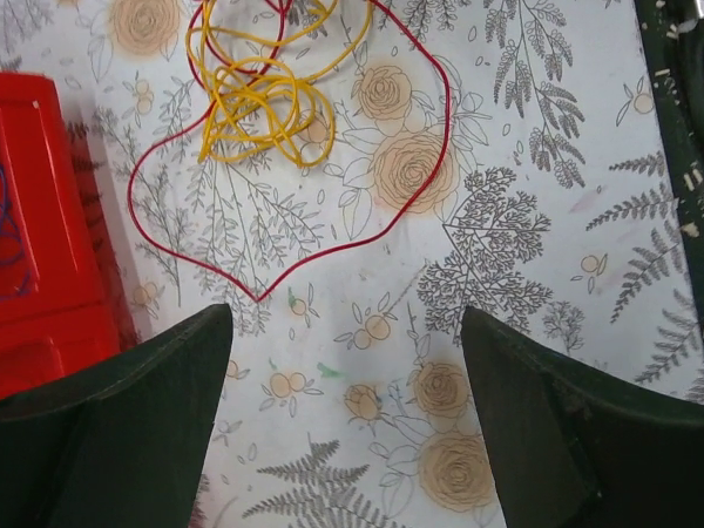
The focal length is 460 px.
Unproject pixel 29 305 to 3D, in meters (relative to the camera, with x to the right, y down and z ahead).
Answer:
(-0.148, 0.019, 0.209)

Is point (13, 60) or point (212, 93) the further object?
point (13, 60)

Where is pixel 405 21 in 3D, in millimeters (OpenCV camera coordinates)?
(26, -116, 219)

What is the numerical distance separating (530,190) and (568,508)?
6.29 inches

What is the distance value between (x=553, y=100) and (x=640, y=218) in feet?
0.214

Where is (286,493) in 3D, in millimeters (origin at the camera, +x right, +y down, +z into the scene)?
(-34, 121, 243)

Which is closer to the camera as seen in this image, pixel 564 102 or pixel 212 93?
pixel 564 102

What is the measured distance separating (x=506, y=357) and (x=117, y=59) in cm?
26.1

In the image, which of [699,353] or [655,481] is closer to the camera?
[655,481]

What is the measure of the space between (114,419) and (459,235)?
173 millimetres

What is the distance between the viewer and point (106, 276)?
261 millimetres

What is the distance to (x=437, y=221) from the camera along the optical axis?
220 millimetres

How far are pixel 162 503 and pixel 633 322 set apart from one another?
19.8cm

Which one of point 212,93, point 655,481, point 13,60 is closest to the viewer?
point 655,481

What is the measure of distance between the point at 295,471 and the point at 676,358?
0.622ft

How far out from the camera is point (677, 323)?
199 mm

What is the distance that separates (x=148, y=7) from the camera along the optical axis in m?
0.248

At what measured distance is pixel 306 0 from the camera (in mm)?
229

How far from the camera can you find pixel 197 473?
0.117m

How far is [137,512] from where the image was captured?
0.276 ft

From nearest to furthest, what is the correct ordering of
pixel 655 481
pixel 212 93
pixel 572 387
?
pixel 655 481
pixel 572 387
pixel 212 93

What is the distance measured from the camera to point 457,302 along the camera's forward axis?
0.219 metres

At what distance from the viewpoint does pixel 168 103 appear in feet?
0.814
